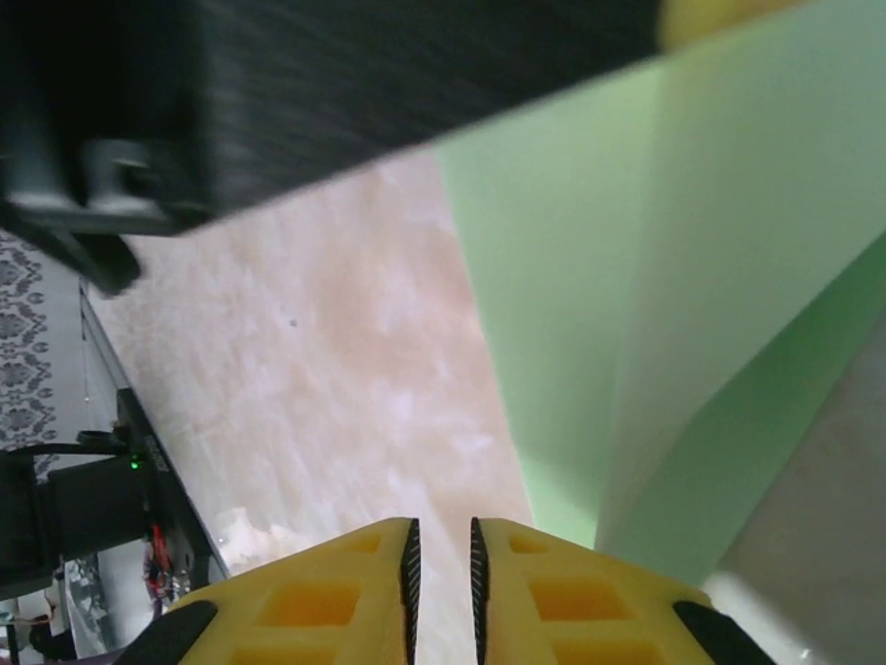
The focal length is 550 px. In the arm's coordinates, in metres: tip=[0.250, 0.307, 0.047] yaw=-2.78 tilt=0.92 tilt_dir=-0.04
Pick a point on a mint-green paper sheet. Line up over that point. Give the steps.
Mint-green paper sheet: pixel (656, 215)
Where the gripper would land: (572, 490)
Offset right in the image ≈ 0.017 m
Offset up in the image ≈ 0.057 m
Image right, in the arm's axes = (cos(yaw), sin(yaw)) = (cos(-2.78), sin(-2.78)) = (-0.935, -0.354)
Image up, in the arm's axes = (-sin(yaw), cos(yaw)) = (0.354, -0.935)
Move = offset right * image right + offset up * image up = 0.017 * (-0.935, -0.354) + 0.057 * (0.354, -0.935) = (0.004, -0.059) m
Target = tip + move = (0.250, 0.307) + (0.004, -0.059) = (0.254, 0.248) m
Distance to move = sqrt(0.004^2 + (-0.059)^2) = 0.059 m
Lined up before the move (within 0.02 m)? 0.059 >= 0.02, so no
